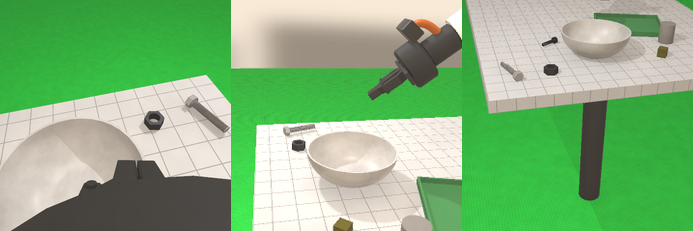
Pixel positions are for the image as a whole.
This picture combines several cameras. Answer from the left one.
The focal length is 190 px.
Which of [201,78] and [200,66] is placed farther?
[200,66]

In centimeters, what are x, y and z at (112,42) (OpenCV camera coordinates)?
(-3.2, -78.0, 206.6)

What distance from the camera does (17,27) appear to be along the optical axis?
2.39 meters

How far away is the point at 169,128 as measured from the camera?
0.29m

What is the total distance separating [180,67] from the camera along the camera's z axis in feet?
5.67

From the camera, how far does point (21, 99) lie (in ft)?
5.18

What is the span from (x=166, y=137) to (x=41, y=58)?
6.333ft

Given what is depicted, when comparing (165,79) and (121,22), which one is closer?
(165,79)

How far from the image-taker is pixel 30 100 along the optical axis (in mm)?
1566

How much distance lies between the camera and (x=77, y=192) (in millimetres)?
232

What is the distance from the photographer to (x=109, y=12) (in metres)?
2.53

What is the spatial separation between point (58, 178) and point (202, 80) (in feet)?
0.95

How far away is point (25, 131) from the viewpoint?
0.981ft

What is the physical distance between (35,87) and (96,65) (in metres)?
0.58

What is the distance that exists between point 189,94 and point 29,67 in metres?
1.84

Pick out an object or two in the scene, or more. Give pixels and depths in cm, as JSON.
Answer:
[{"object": "nut", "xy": [156, 117], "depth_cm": 29.6}, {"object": "bowl", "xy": [55, 168], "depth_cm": 24.9}, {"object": "bolt", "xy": [206, 113], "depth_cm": 28.5}]

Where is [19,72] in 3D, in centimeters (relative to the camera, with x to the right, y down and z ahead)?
(-88.7, -39.6, 181.0)

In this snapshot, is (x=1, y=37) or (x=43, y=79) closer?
(x=43, y=79)
